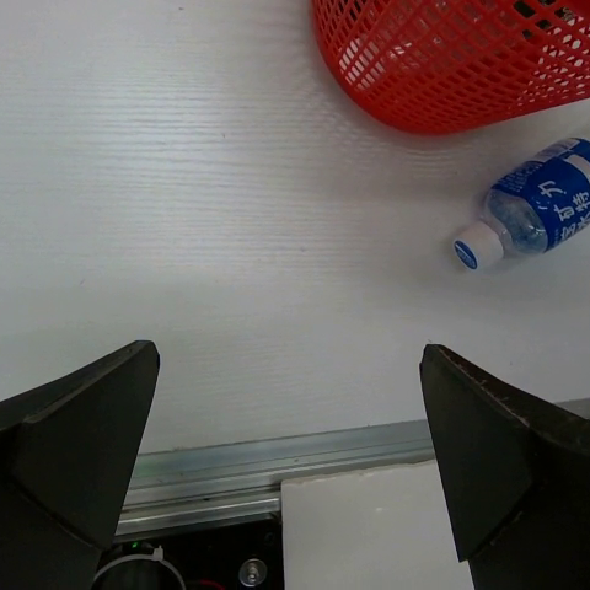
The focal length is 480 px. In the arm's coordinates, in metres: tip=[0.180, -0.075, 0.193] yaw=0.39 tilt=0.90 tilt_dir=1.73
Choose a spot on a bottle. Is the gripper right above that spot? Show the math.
Bottle: pixel (538, 205)
Spot straight below the gripper: (224, 318)
Gap right in the image ≈ 0.201 m
Gap up in the image ≈ 0.076 m
Image right, in the arm's axes = (cos(yaw), sin(yaw)) = (cos(0.39), sin(0.39)) = (0.925, 0.380)
Image up, in the arm's axes = (-sin(yaw), cos(yaw)) = (-0.380, 0.925)
Move = gap right × image right + gap up × image up = 0.201 × (0.925, 0.380) + 0.076 × (-0.380, 0.925) = (0.157, 0.147) m
New position = tip + move = (0.180, -0.075) + (0.157, 0.147) = (0.337, 0.072) m
Distance to move = √(0.157² + 0.147²) = 0.215 m
Lined up (within 0.02 m)? 0.215 ≥ 0.02, so no
